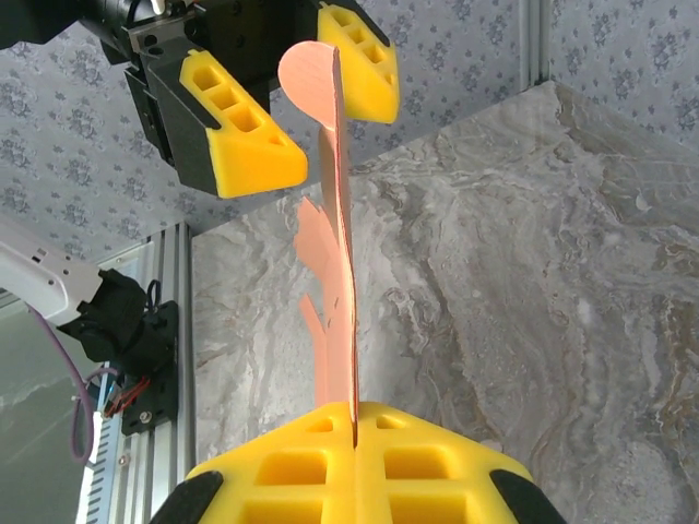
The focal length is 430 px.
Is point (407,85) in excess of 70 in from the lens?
Nope.

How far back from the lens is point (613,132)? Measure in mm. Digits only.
621

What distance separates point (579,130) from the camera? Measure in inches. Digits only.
25.5

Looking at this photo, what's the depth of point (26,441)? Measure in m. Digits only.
0.555

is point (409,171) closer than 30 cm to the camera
Nope.

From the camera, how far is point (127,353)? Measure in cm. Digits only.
51.6

